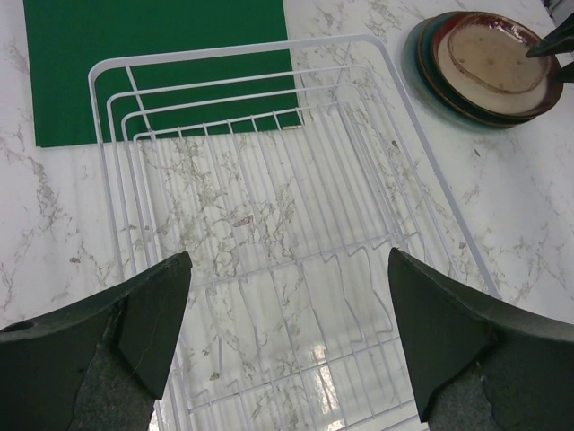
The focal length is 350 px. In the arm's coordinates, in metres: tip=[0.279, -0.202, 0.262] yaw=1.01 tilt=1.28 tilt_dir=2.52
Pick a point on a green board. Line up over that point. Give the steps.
Green board: pixel (73, 33)
Where the gripper would land: (248, 324)
Error right in the picture ≈ -0.226 m
Error up in the picture ≈ 0.324 m
Picture right, in the arm's axes = (cos(yaw), sin(yaw)) = (cos(1.01), sin(1.01)) = (0.532, 0.847)
Picture up, in the arm's axes = (-sin(yaw), cos(yaw)) = (-0.847, 0.532)
Move = error right * picture right + error up * picture up = -0.226 * (0.532, 0.847) + 0.324 * (-0.847, 0.532) = (-0.395, -0.019) m
Target = tip + move = (0.279, -0.202) + (-0.395, -0.019) = (-0.116, -0.221) m
Distance to move = sqrt((-0.395)^2 + (-0.019)^2) = 0.395 m
Lined up before moving (within 0.02 m)? 0.395 >= 0.02, so no
